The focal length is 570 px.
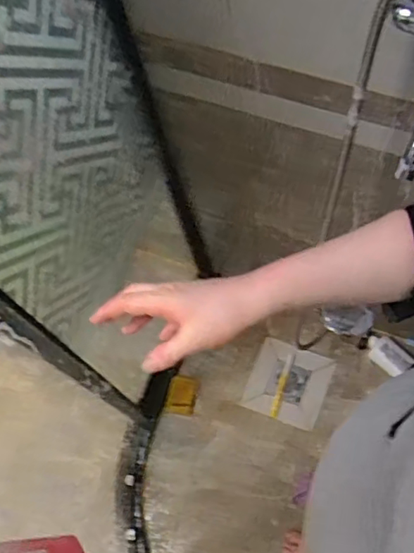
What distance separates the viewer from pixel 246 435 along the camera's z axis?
1550 mm

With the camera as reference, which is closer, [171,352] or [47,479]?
[171,352]

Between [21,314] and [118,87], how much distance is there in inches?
15.69

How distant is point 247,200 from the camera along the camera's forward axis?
4.106ft

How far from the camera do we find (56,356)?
98.3 centimetres

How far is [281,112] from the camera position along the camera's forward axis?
922mm

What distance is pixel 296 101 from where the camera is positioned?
2.917 feet

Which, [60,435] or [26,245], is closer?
[26,245]

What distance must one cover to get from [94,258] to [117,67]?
34.5 centimetres

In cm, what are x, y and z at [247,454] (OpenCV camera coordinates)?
(11.3, 48.7, 153.0)

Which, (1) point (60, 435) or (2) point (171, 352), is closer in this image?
(2) point (171, 352)

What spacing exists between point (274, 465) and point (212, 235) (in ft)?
2.104

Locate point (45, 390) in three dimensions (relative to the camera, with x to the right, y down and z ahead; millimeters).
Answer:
(-469, 336, 1709)

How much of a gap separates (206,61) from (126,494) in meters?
1.098

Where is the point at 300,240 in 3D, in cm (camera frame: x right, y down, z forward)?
(22.0, -8.4, 130.2)

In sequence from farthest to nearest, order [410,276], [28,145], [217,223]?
[217,223]
[28,145]
[410,276]

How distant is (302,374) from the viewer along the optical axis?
1619 mm

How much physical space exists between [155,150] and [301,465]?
0.905 m

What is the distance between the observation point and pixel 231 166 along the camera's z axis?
3.785 feet

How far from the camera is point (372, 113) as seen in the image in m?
0.820

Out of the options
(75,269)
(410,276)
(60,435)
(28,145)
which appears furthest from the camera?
(60,435)

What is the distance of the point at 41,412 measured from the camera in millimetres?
1663

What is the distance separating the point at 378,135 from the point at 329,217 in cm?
32.9
